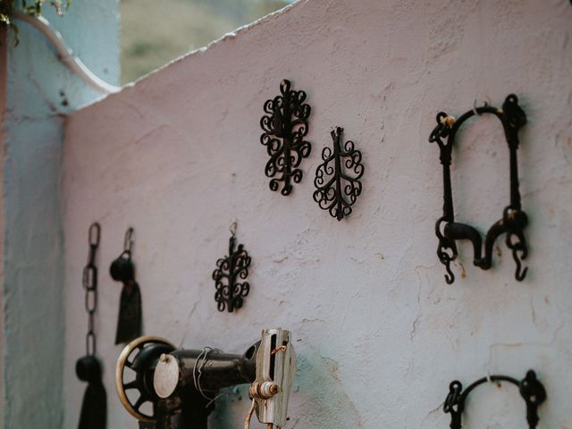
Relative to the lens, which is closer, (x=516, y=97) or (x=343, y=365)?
(x=516, y=97)

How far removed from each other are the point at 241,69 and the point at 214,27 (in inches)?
437

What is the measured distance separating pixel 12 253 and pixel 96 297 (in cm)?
44

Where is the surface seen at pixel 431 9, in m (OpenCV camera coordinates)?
(0.41, -0.58, 1.92)

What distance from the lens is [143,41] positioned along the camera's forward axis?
1245 cm

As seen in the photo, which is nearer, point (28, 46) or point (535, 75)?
point (535, 75)

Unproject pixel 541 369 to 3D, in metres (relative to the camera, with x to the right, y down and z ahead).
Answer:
(0.60, 0.37, 1.61)

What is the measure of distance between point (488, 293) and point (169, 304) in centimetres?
143

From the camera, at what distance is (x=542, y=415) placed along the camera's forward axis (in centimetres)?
160

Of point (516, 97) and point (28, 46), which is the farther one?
point (28, 46)

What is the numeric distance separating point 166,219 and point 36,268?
883mm

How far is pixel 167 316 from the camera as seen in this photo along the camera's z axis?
2754 millimetres

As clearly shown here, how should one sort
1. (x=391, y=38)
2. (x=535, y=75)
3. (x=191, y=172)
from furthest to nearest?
(x=191, y=172) > (x=391, y=38) > (x=535, y=75)

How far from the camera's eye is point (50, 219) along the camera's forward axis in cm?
338

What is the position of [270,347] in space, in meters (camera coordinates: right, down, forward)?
(-0.04, 0.38, 1.95)

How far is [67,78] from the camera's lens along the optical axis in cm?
346

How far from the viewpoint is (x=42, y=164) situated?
334 centimetres

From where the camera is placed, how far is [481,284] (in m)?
1.74

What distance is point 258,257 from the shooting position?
237 cm

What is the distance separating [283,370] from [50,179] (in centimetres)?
195

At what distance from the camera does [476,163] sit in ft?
5.81

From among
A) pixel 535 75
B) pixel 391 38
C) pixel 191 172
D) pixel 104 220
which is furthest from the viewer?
pixel 104 220

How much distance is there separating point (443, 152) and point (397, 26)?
1.45 ft
